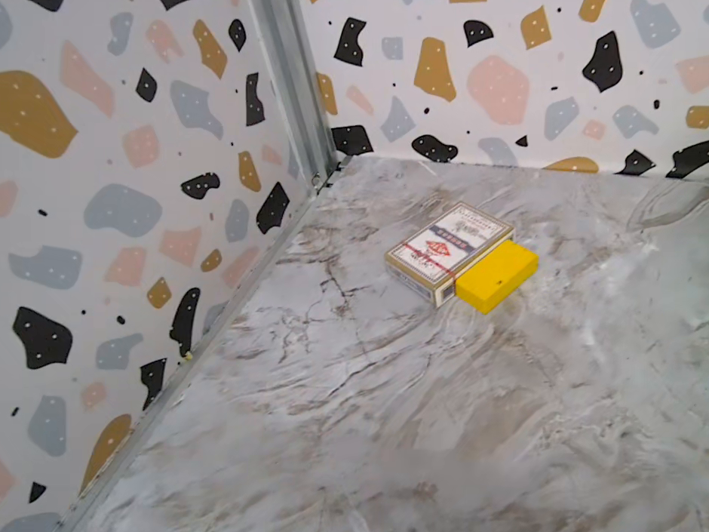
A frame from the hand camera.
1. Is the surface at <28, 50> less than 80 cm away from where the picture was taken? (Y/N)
Y.
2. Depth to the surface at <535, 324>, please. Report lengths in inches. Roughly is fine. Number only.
13
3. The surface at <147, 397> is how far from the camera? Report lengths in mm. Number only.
412
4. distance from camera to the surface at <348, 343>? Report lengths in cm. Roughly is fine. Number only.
35
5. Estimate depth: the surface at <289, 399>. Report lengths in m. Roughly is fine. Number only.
0.33
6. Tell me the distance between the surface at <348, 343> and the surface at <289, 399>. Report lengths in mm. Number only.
54
